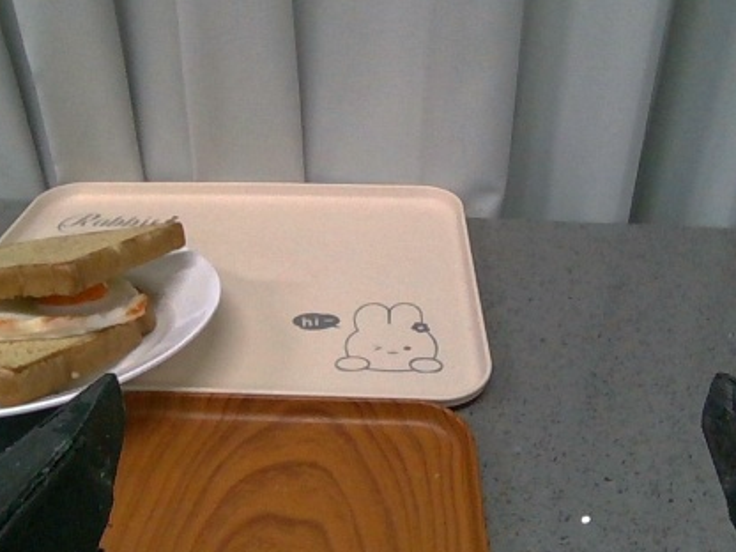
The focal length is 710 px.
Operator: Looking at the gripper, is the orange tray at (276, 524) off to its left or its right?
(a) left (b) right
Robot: a
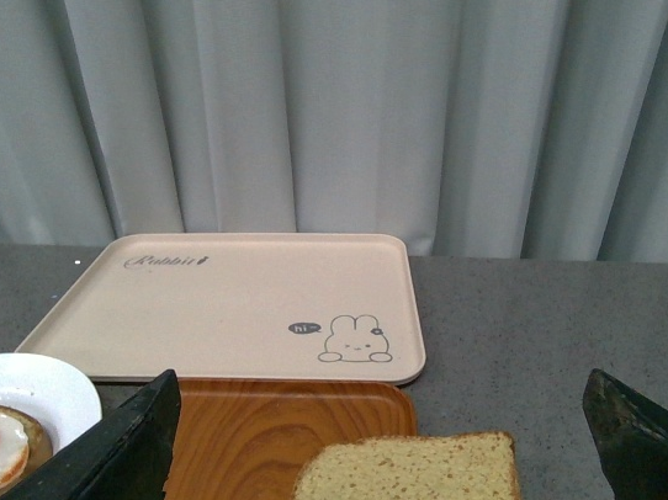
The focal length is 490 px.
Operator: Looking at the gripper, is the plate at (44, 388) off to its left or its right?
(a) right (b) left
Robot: b
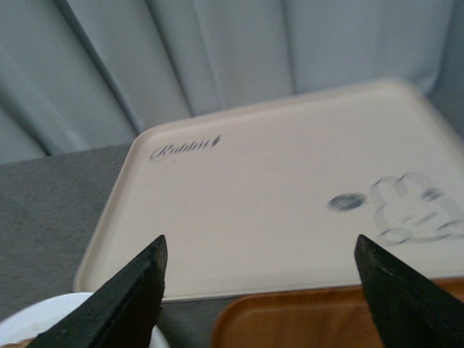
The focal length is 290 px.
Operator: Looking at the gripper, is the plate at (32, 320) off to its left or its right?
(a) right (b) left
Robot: b
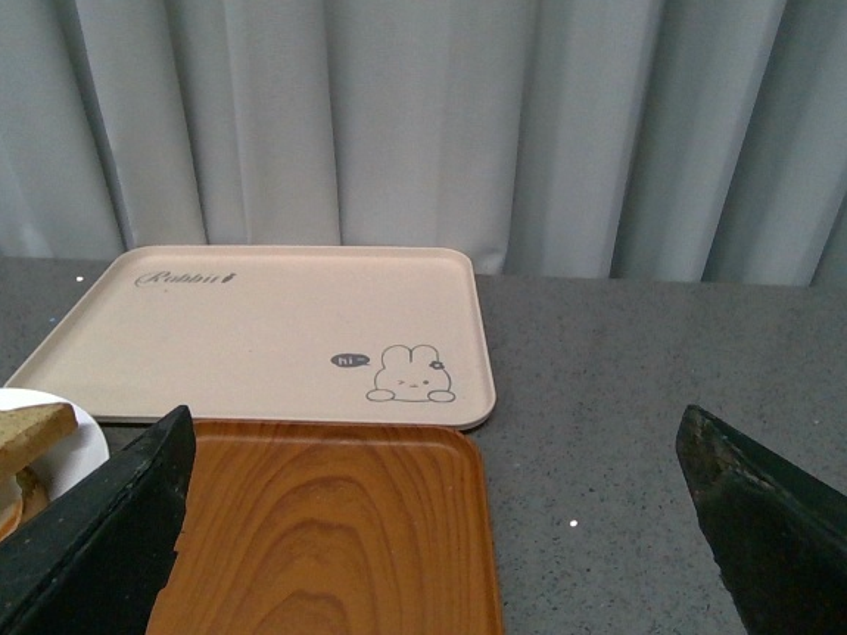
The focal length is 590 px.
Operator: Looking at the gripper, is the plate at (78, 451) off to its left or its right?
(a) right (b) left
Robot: b
